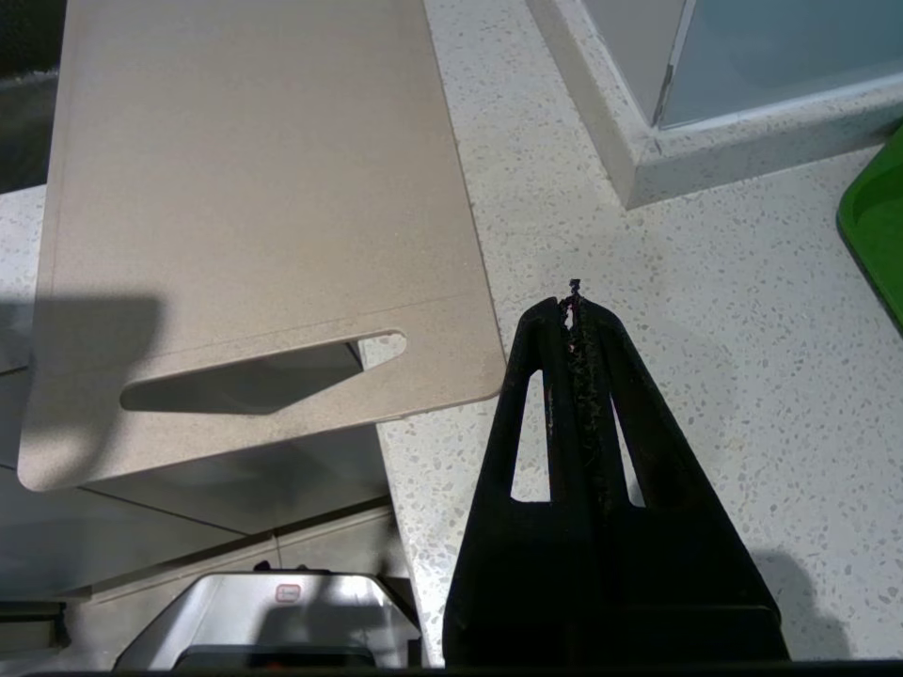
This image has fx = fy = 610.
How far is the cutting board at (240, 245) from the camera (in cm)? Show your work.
Actual size ≈ 25.2 cm
Edges: (40, 245), (478, 245)
Size in the image = 478 - 40 = 438 px
Distance from the camera = focal length × actual size / size in the image = 610 × 25.2 / 438 = 35.1 cm
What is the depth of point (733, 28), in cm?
28.1
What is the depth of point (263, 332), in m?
0.321
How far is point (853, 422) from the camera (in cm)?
29.0
